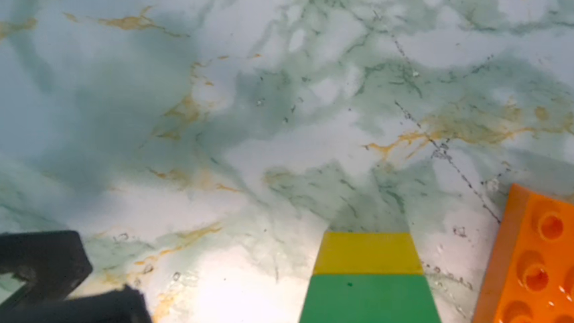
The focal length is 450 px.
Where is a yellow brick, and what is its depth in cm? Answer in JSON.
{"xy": [378, 259], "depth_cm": 13.6}
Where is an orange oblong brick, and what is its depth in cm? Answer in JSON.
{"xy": [556, 240], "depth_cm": 14.5}
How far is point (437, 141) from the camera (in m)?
0.164
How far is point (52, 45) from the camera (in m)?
0.162
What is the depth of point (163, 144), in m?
0.164
